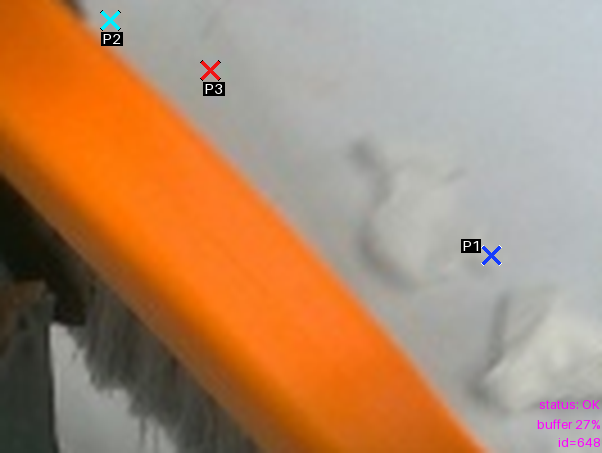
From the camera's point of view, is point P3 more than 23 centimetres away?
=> yes
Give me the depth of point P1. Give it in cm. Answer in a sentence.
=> That's 27.4 centimetres.
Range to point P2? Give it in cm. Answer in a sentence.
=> The camera is 29.1 centimetres from point P2.
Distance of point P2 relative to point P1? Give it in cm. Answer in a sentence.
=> They're about 12.9 centimetres apart.
